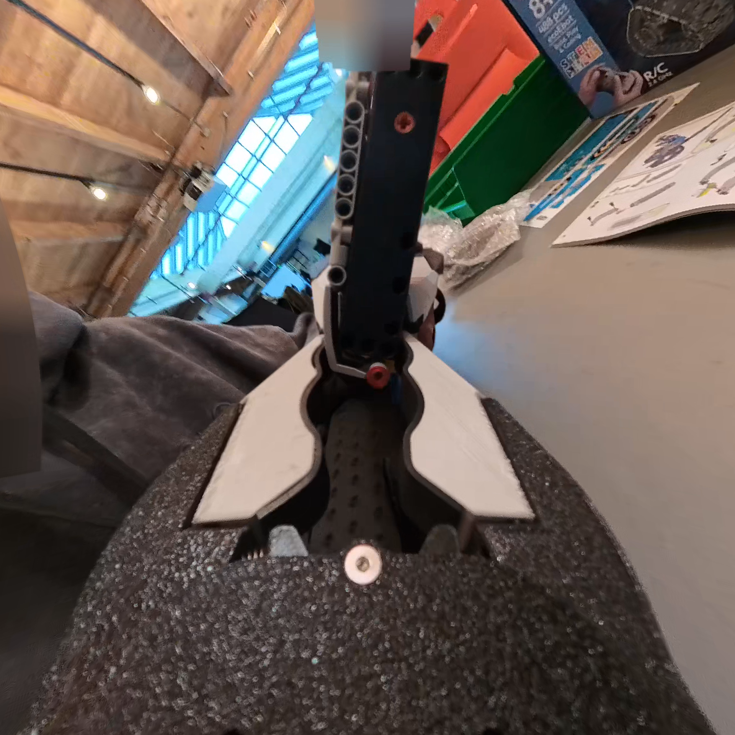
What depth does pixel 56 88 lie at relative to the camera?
270.2 centimetres

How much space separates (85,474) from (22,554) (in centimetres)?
5.4

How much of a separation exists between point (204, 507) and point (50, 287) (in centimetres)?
589.1

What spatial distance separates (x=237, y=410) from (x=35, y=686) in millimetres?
217

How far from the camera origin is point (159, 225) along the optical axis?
14.804 ft

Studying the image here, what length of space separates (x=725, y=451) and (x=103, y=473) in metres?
0.36

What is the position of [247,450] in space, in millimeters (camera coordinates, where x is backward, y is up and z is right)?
(-77, -21, -30)

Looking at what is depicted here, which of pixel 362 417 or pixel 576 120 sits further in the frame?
pixel 576 120

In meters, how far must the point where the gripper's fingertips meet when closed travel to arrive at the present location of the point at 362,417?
0.19

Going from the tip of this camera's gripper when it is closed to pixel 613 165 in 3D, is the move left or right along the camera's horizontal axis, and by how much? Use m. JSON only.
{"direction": "right", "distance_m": 0.251}

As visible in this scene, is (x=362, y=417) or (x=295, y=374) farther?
(x=362, y=417)

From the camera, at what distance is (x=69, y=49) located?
257.0 cm

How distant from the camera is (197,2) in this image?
317.6 centimetres

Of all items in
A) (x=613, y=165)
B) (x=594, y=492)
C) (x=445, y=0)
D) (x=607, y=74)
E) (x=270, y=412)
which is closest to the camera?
(x=270, y=412)

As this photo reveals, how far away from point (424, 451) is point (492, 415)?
0.082 ft

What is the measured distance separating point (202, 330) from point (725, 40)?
0.60 meters

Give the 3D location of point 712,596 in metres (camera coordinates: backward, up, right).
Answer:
(-0.098, -0.073, 0.109)

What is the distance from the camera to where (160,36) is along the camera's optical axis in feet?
10.24

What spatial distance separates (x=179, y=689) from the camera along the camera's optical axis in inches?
1.55

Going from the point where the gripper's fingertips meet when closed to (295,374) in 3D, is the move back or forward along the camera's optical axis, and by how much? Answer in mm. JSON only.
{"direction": "back", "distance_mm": 48}

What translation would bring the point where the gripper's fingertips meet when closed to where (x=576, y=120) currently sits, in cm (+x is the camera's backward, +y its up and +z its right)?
(-30.2, 35.0, 30.9)

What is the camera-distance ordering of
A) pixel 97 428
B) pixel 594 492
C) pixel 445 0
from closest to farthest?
pixel 594 492
pixel 97 428
pixel 445 0

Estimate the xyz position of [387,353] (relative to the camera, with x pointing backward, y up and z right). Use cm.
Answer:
(-12.7, 0.6, 0.8)

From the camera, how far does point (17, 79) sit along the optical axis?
243.4 cm

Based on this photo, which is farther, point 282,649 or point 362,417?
point 362,417

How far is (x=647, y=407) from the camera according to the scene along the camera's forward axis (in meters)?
0.15

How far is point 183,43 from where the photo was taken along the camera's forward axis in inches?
119.20
